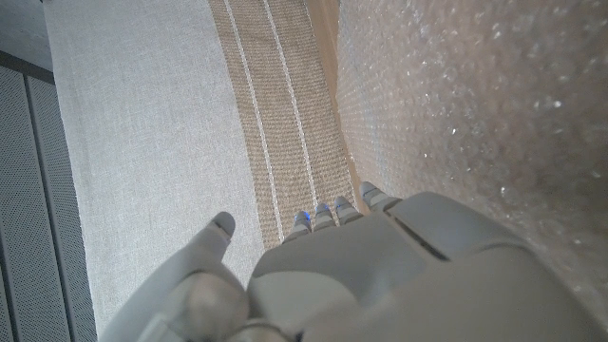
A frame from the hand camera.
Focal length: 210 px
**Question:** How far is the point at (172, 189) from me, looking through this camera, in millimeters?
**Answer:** 606 millimeters

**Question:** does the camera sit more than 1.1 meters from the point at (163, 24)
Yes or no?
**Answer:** No

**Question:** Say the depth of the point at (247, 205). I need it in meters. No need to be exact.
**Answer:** 0.59 meters

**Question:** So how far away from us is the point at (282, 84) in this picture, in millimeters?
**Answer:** 590 millimeters

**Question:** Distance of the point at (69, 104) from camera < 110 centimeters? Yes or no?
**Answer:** Yes

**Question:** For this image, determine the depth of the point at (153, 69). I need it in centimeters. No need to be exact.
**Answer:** 63 centimeters

